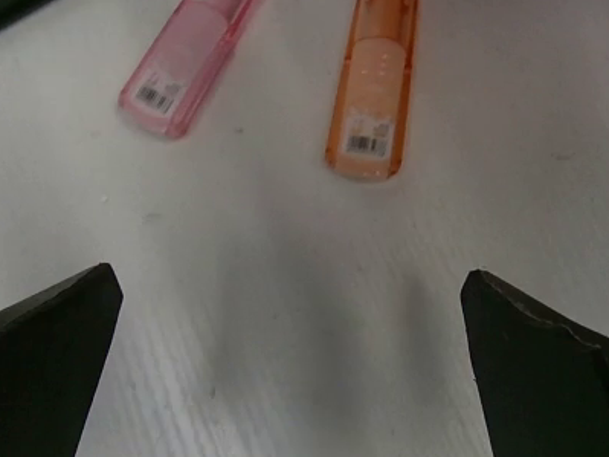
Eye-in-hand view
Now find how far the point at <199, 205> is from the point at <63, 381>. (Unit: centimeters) 10.6
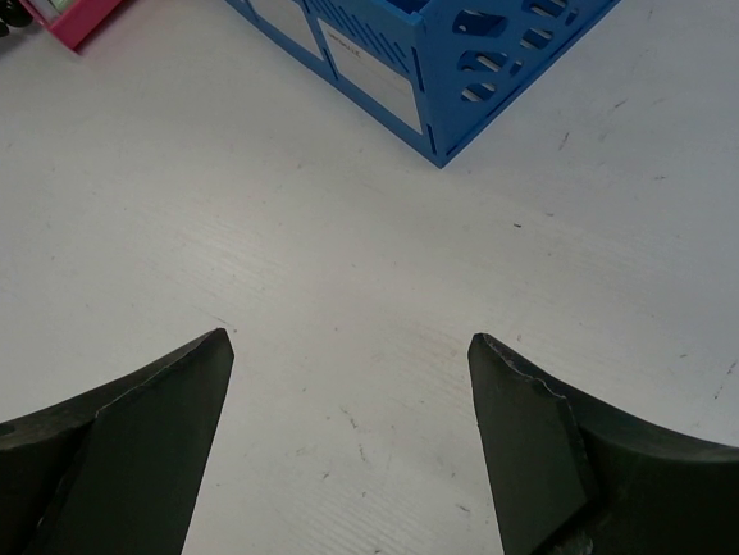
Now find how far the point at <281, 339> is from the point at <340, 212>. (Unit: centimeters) 9.8
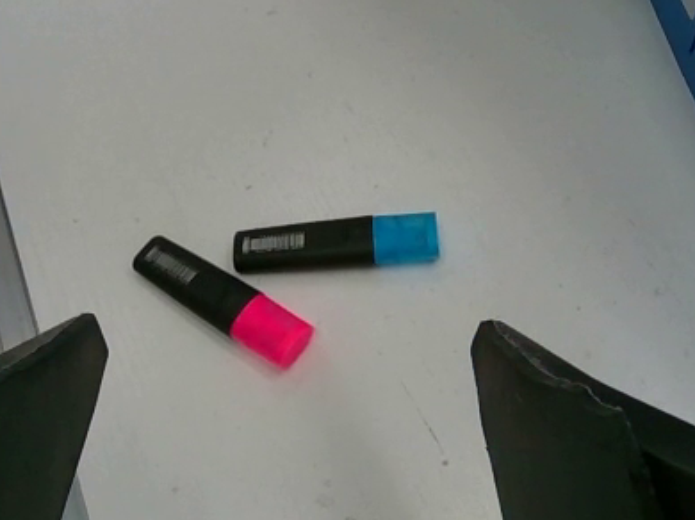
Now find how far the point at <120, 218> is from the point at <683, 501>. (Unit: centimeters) 36.6
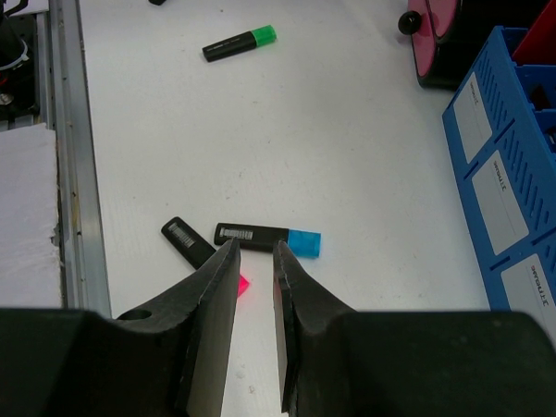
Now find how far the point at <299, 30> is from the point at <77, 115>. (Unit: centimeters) 33.4
